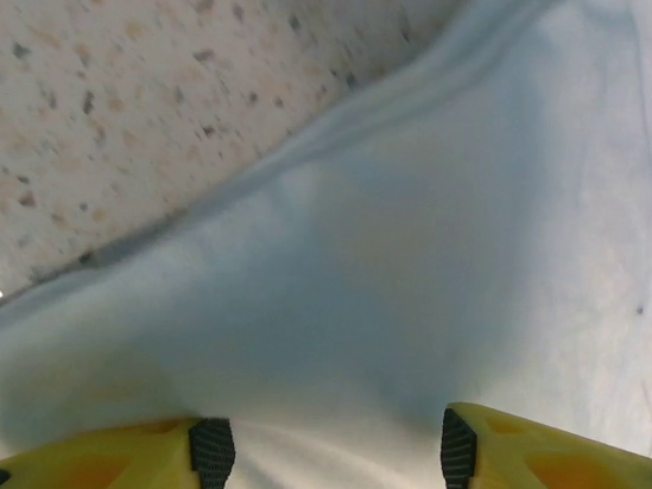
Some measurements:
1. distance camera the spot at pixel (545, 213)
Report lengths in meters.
0.105 meters.
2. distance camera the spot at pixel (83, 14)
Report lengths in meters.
0.072 meters.
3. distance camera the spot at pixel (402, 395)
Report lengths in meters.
0.104 meters.
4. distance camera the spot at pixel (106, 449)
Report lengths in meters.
0.069 meters.
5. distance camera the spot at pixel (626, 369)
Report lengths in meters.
0.123 meters.
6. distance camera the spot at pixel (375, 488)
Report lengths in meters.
0.107 meters.
